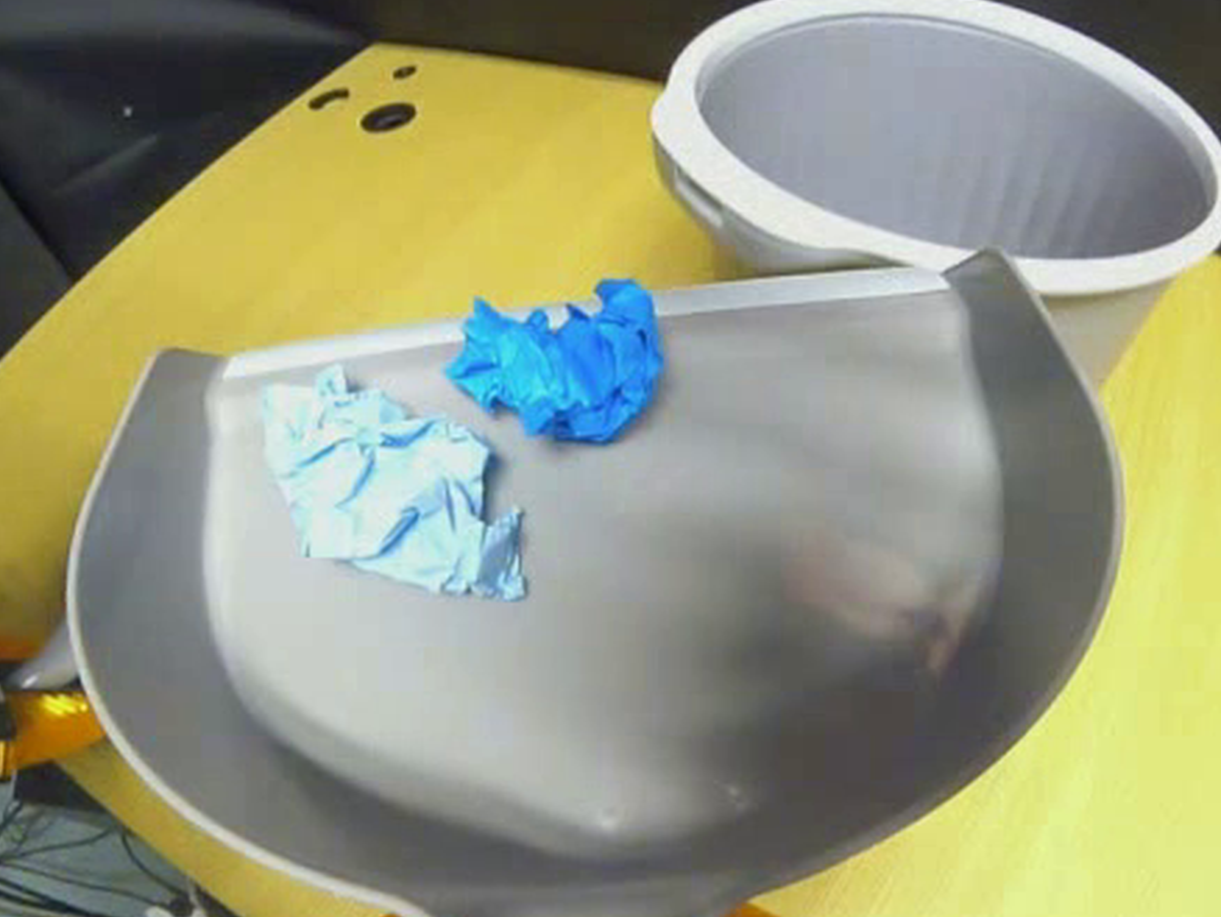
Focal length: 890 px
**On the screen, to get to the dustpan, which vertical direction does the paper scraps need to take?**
down

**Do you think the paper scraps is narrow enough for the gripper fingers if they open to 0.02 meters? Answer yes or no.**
no

